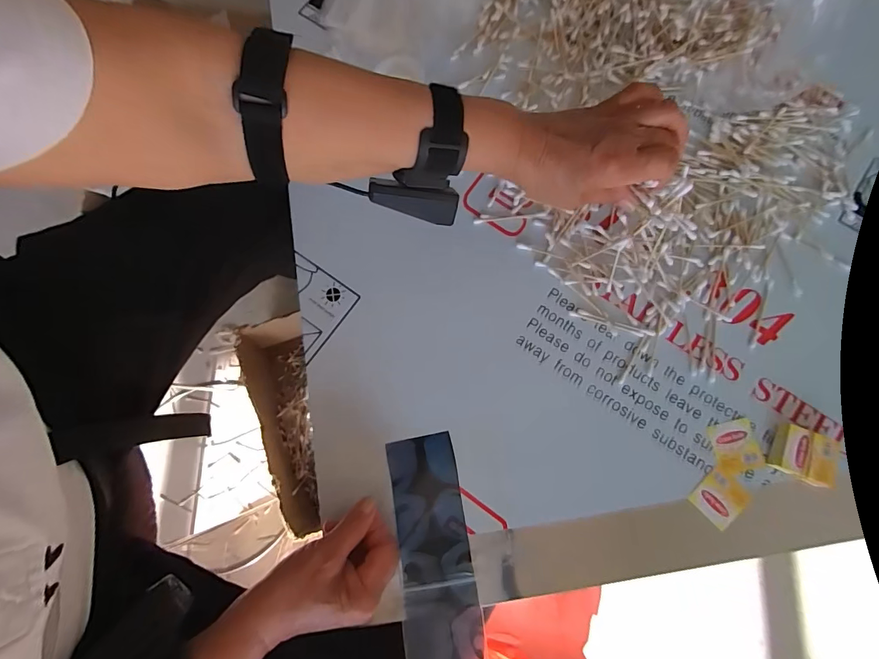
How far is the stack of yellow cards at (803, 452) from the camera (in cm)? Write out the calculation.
Edges: (771, 444), (838, 468)
Physical span ≈ 6.3 cm
Span in the image = √((838 - 771)² + (468 - 444)²) = 71 px
Focal length ≈ 420 px
Distance from the camera = focal length × physical span / span in the image = 420 × 6.3 / 71 = 37.3 cm
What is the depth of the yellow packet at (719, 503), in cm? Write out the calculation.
Edges: (701, 479), (739, 515)
Physical span ≈ 4.6 cm
Span in the image = √((739 - 701)² + (515 - 479)²) = 52 px
Distance from the camera = focal length × physical span / span in the image = 420 × 4.6 / 52 = 37.2 cm
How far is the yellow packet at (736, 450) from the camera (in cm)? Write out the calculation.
Edges: (725, 421), (743, 474)
Physical span ≈ 5.0 cm
Span in the image = √((743 - 725)² + (474 - 421)²) = 56 px
Distance from the camera = focal length × physical span / span in the image = 420 × 5.0 / 56 = 37.5 cm
